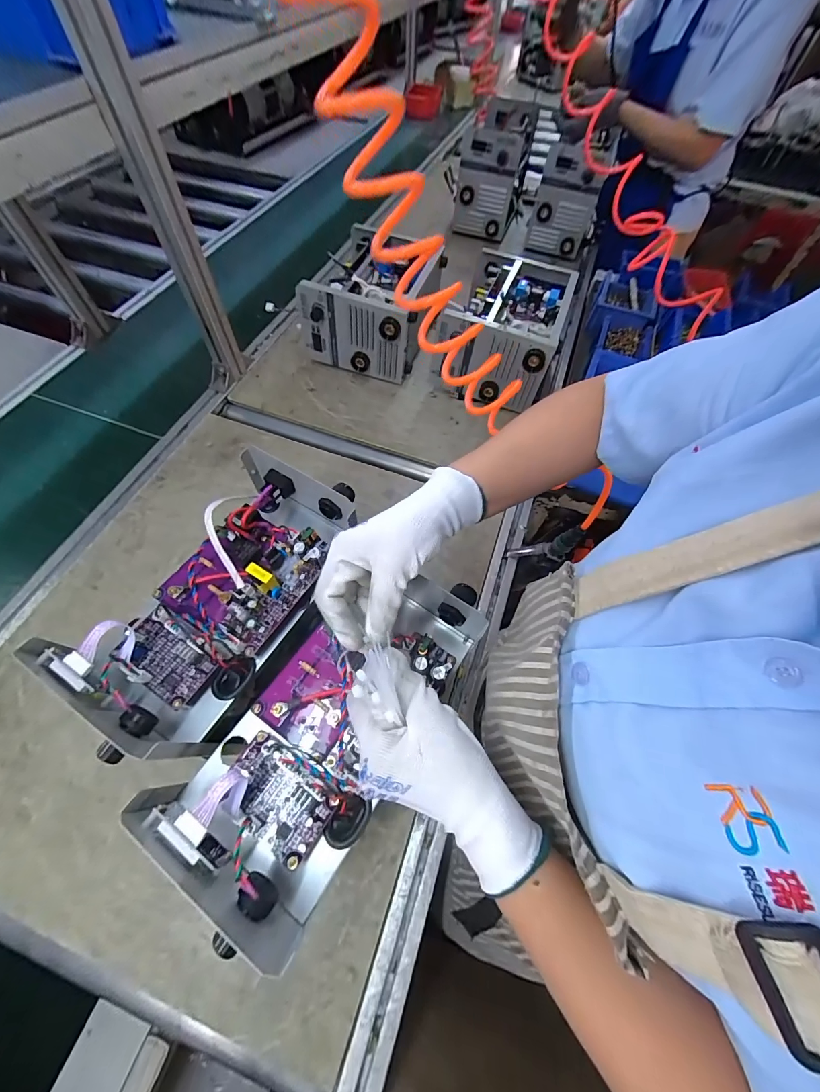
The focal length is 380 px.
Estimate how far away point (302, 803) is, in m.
0.30
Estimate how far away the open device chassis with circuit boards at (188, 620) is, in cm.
38.9
